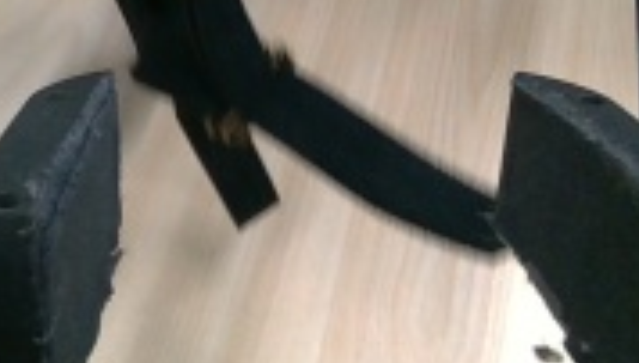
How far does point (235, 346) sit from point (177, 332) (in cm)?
1.9

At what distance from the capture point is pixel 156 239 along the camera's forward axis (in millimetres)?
273

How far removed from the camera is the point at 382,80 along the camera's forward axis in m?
0.32

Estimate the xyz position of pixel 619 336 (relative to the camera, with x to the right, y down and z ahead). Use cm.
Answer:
(2.9, 1.5, 8.3)

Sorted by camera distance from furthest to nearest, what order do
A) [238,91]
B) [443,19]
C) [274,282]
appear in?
[443,19]
[274,282]
[238,91]

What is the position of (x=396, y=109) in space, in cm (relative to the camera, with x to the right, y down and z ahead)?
(3.0, -2.9, 31.6)

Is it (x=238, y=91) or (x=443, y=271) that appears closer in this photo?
(x=238, y=91)

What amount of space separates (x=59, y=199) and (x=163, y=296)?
194 mm

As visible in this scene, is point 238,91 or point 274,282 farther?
point 274,282

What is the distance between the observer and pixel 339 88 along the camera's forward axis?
31.8cm

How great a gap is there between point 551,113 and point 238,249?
0.633ft

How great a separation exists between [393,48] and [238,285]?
12.7 centimetres

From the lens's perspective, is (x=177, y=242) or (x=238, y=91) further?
(x=177, y=242)

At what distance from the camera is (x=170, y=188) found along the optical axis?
28.3 centimetres

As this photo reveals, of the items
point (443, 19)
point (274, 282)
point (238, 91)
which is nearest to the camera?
point (238, 91)

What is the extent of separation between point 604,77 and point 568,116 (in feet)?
0.89

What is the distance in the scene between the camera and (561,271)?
3.66 inches

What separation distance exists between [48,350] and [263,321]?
19.3cm

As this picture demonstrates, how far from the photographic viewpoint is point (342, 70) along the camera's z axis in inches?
12.72

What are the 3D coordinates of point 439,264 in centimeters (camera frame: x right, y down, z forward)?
(4.1, 2.8, 28.3)

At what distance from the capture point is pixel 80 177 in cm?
7.9

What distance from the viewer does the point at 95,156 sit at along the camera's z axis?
0.281ft

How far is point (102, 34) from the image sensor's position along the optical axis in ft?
1.04
